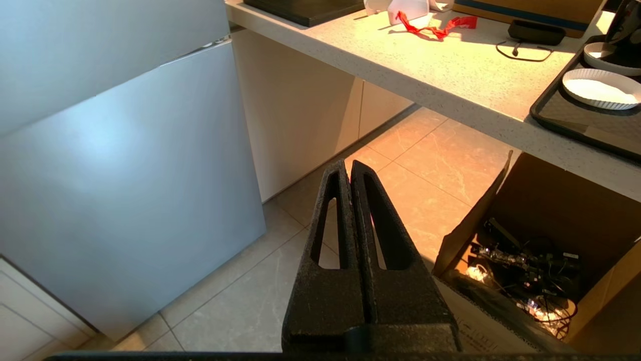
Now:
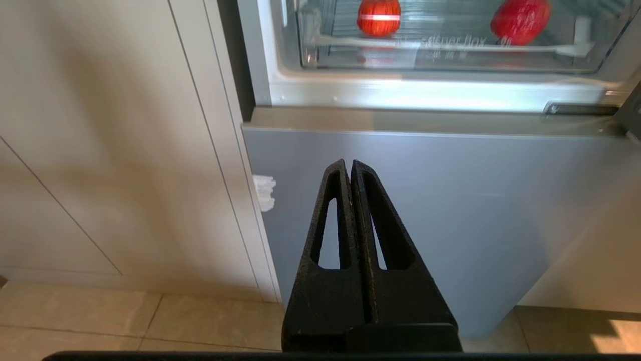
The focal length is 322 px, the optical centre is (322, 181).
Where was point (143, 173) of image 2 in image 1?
out of view
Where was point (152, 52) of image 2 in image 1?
out of view
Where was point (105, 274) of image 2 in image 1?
out of view
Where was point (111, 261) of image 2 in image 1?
out of view
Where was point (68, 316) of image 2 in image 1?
out of view
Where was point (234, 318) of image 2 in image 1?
[145, 340]
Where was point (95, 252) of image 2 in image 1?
out of view
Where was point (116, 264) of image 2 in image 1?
out of view
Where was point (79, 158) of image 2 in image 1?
out of view
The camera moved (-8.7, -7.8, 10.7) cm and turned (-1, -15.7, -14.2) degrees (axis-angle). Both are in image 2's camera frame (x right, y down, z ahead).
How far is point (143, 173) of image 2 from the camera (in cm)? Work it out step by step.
Match in image 1: out of view, so can't triangulate
Depth by eye ≈ 72.2 cm
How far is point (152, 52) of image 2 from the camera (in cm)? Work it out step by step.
Match in image 1: out of view, so can't triangulate
Depth by eye ≈ 51.5 cm
